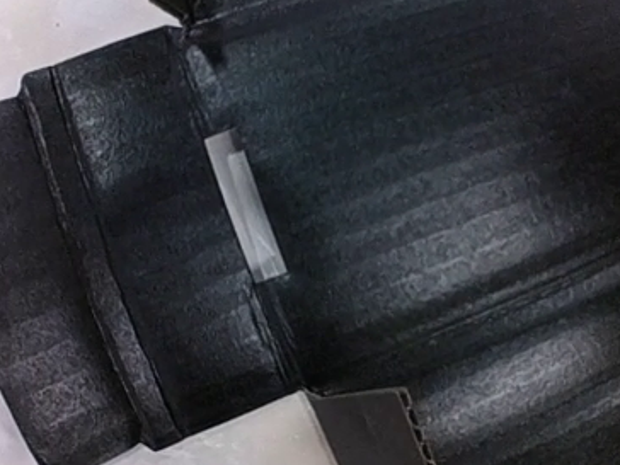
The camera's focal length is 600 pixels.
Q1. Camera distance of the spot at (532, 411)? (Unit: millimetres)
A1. 110 mm

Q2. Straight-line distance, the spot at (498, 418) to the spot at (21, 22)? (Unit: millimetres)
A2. 143 mm

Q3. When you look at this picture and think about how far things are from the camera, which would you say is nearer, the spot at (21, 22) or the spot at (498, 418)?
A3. the spot at (498, 418)

